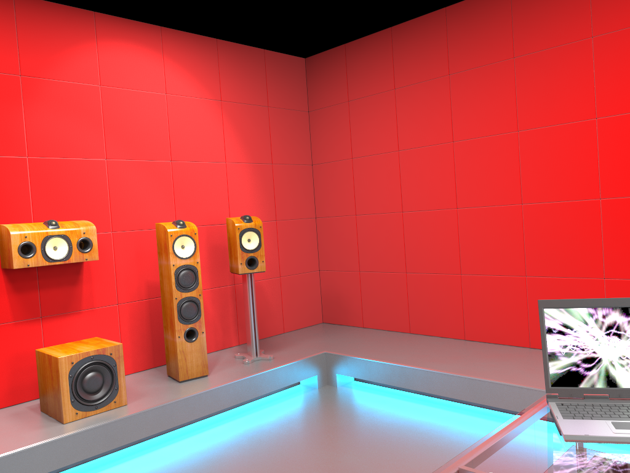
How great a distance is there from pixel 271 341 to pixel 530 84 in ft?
9.10

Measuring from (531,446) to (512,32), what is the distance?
320 cm

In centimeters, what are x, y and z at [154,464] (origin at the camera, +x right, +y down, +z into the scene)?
(-86, 122, 291)

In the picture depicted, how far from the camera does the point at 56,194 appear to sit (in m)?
3.49

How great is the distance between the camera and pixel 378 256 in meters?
4.67

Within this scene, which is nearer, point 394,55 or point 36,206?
point 36,206

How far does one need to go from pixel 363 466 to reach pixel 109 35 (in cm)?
321

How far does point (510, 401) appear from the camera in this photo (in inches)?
121

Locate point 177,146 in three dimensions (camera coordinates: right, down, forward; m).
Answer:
(-1.04, -0.68, 4.13)

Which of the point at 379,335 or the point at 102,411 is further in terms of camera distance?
the point at 379,335

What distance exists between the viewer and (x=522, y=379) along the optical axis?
3.14 metres

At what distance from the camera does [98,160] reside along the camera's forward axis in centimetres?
370

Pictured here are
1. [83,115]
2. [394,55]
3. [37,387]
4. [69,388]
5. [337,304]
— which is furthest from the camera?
[337,304]

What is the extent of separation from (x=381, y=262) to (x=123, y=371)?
7.60 ft

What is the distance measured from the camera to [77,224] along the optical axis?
3.40 m

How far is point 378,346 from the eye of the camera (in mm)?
4140

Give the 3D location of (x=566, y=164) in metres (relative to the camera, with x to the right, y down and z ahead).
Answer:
(1.63, -0.47, 3.53)

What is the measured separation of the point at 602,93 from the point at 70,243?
3.38m

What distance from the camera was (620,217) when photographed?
3332mm

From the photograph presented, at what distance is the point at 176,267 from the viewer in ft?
11.5

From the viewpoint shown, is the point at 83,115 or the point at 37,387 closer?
the point at 37,387

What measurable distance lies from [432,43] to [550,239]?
1713 millimetres

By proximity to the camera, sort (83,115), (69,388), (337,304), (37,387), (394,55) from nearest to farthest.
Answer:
(69,388) → (37,387) → (83,115) → (394,55) → (337,304)
